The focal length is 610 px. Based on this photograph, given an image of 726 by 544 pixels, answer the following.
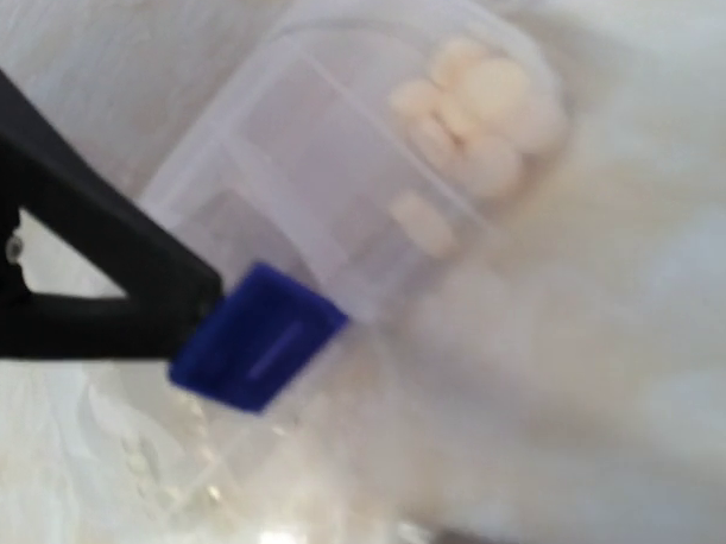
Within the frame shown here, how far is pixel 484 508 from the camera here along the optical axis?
3.67 inches

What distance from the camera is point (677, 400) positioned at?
82 millimetres

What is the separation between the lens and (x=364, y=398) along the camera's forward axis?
0.113m

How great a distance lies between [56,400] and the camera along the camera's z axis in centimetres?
17.7

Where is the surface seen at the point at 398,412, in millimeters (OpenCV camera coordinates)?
(6, 25, 108)

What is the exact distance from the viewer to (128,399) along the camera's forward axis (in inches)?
6.09

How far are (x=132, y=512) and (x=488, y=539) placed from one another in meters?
0.094

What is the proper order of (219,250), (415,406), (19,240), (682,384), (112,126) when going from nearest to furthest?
(682,384)
(415,406)
(19,240)
(219,250)
(112,126)

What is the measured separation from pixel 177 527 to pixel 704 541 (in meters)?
0.109

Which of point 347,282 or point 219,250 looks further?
point 219,250

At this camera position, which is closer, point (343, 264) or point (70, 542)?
point (343, 264)

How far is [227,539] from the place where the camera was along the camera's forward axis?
0.397 ft

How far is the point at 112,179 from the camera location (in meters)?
0.196

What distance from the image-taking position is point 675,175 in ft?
0.301

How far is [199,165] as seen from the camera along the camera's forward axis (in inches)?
6.61

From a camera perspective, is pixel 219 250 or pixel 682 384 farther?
pixel 219 250

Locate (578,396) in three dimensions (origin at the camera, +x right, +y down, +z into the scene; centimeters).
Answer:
(3.4, 1.9, 9.1)

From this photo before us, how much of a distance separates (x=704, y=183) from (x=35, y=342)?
13.0 cm

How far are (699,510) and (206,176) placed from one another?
0.461 feet

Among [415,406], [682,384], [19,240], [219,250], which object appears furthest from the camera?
[219,250]

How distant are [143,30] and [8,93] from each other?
13.0 cm

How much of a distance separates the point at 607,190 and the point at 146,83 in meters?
0.168

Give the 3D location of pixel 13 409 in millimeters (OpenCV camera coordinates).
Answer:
(-123, 48, 193)
